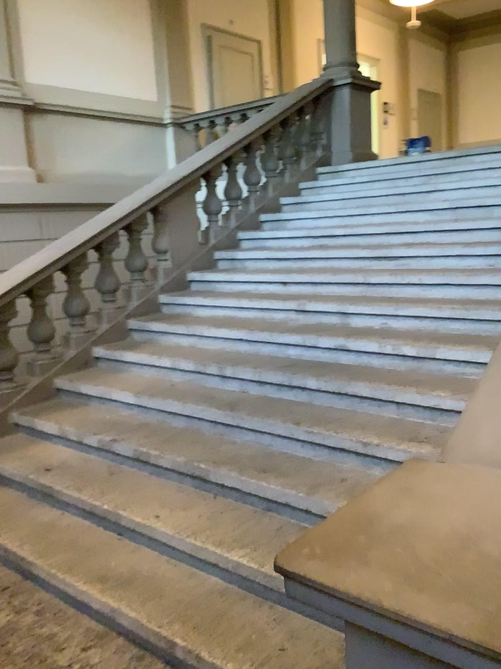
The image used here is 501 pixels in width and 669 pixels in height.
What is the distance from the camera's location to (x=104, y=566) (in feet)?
8.86

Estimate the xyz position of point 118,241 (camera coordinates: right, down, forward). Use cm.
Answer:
(-102, -72, 476)

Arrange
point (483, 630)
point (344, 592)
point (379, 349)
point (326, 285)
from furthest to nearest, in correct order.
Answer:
point (326, 285), point (379, 349), point (344, 592), point (483, 630)

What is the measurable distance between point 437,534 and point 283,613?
1316 mm

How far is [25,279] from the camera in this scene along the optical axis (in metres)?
4.17

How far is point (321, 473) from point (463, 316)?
1.27m

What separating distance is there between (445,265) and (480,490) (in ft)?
9.47

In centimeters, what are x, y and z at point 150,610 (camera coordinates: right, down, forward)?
(-38, 104, 239)

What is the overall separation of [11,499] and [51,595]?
0.81 m

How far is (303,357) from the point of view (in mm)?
3573

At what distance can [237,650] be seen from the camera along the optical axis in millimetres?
2123

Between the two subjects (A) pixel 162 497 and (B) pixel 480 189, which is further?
(B) pixel 480 189

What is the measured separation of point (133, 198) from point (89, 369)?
1.43 meters

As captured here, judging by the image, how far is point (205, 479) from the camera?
300 cm

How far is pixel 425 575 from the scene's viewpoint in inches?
41.1

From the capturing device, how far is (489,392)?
164 cm

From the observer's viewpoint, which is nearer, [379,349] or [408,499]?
[408,499]

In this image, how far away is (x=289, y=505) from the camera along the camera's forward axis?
2.62 metres

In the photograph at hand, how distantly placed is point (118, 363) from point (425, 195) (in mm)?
2744

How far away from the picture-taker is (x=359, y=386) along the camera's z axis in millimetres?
3182

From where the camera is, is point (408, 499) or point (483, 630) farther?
point (408, 499)

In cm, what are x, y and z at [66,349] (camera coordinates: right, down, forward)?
(-131, 10, 442)

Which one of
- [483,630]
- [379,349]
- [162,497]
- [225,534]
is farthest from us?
[379,349]
